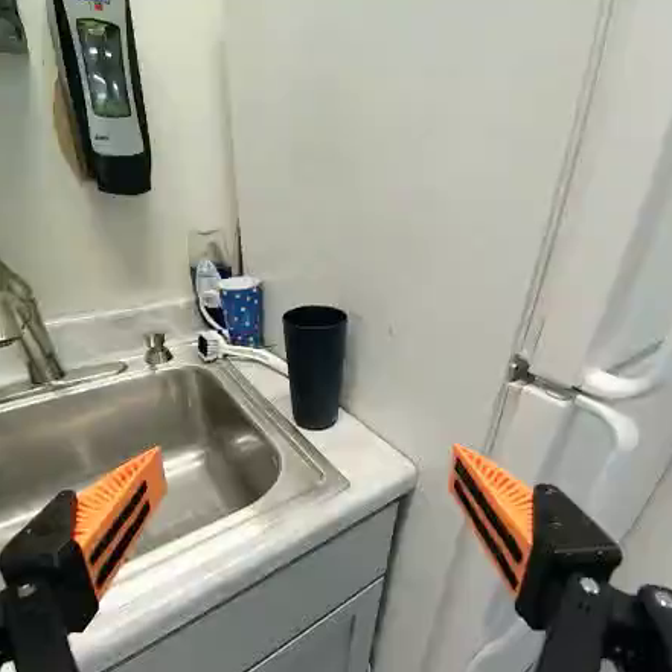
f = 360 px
Operator: Could you tell me the width of the black cup seen at (x=317, y=366) in inches?
Robot: ~2.9 in
Operator: Identify the one closer to the camera: the metal faucet seen at (x=32, y=340) or the black cup seen at (x=317, y=366).
Robot: the black cup
Operator: Roughly how long would you say the black cup seen at (x=317, y=366) is in inches?
Robot: ~7.1 in
Operator: So how far away from us is the sink seen at (x=107, y=421) in this picture in inches?
Robot: ~26.7 in
